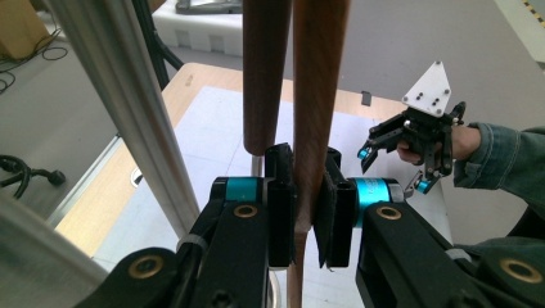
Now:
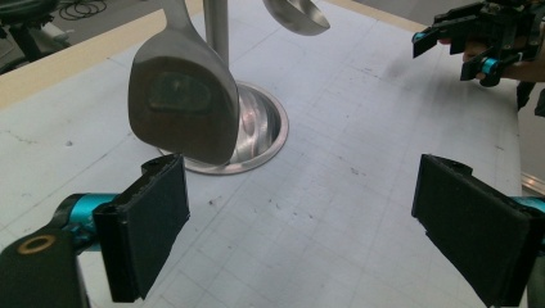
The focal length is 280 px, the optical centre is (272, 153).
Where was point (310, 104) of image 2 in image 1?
hidden
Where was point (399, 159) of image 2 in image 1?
hidden
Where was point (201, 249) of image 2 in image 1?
out of view
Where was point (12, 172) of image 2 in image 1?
out of view
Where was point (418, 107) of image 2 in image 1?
hidden
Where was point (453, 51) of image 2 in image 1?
[388, 150]
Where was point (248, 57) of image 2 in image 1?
hidden
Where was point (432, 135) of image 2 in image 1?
hidden
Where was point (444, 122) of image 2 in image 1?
hidden
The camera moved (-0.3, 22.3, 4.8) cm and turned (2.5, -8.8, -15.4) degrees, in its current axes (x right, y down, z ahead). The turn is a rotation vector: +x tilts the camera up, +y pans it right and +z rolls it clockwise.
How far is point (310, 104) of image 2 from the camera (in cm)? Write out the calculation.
Same point in image 1: hidden, so can't triangulate
Depth ≈ 34.8 cm
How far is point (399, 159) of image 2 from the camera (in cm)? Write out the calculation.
Same point in image 1: hidden, so can't triangulate
Depth ≈ 30.4 cm
